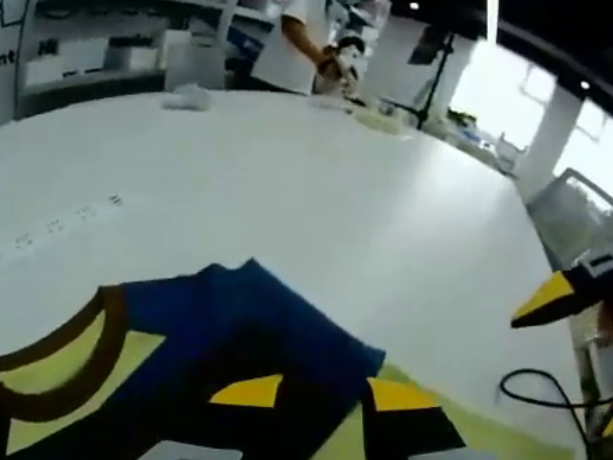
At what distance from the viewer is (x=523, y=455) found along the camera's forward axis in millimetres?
139

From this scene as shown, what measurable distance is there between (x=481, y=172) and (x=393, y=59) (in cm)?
443.9

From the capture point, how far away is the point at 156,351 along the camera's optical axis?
166mm

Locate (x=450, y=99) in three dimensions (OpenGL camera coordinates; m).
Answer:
(2.524, 2.392, -4.505)

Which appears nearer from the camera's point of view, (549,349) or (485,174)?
(549,349)

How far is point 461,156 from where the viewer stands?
1310 mm

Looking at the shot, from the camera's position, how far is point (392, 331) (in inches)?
9.53

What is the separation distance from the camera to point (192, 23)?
2.093m

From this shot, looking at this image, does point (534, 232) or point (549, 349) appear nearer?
point (549, 349)

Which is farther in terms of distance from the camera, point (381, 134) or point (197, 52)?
point (197, 52)

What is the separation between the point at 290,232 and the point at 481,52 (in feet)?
18.873

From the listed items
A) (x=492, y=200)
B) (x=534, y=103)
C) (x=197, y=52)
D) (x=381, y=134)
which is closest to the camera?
(x=492, y=200)

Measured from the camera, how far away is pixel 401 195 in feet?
1.754

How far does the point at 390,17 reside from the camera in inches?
168.01

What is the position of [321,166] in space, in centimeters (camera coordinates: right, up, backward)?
(2.6, 11.7, -54.0)

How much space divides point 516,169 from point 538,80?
1.786m

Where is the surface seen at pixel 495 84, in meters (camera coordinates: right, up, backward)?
(3.256, 2.666, -4.006)

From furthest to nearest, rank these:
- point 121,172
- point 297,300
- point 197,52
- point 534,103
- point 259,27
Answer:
1. point 534,103
2. point 259,27
3. point 197,52
4. point 121,172
5. point 297,300

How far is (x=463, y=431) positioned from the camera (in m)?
0.162

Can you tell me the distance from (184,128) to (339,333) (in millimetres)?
518

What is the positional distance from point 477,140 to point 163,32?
10.697 feet

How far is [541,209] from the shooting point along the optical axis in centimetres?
86.1

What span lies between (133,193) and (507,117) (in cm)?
562.0
